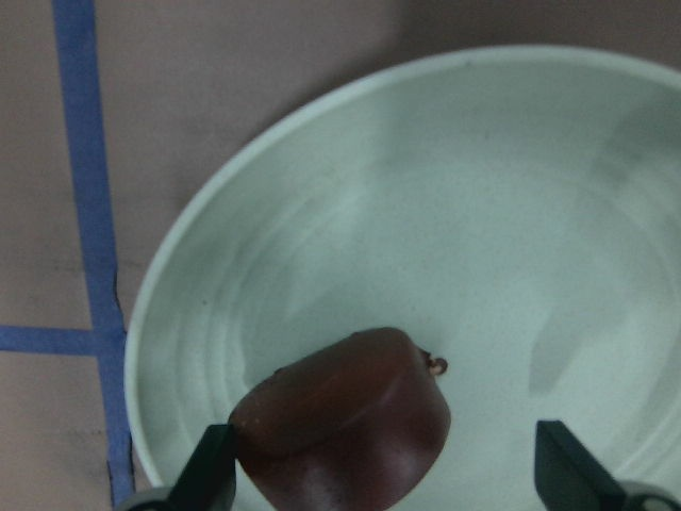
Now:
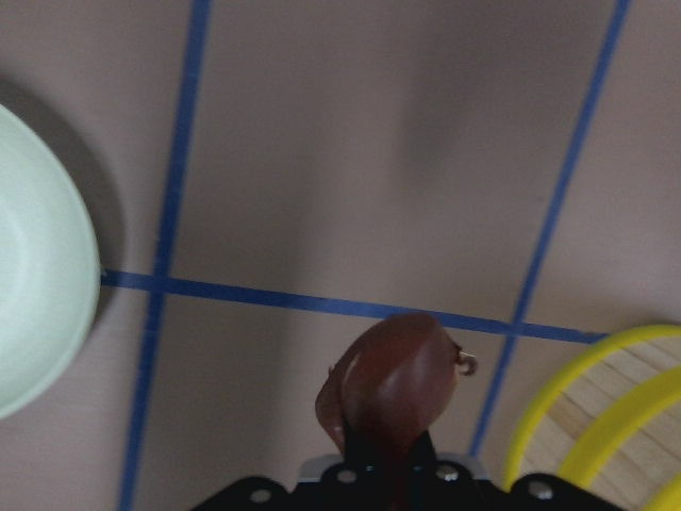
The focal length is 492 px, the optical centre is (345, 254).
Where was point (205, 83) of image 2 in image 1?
out of view
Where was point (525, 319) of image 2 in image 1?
out of view
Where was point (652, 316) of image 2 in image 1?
out of view
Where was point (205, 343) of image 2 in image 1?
out of view
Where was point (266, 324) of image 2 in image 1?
out of view
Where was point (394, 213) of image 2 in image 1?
out of view
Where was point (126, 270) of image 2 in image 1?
out of view
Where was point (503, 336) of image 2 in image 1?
out of view
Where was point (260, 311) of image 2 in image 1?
out of view
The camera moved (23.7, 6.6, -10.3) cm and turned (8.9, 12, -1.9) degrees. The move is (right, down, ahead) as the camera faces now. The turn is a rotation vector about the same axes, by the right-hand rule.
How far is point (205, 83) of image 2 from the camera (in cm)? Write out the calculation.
In image 1: out of view, so can't triangulate
Depth ≈ 27.1 cm
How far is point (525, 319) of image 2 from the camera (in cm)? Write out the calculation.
In image 1: out of view, so can't triangulate
Depth ≈ 35.0 cm
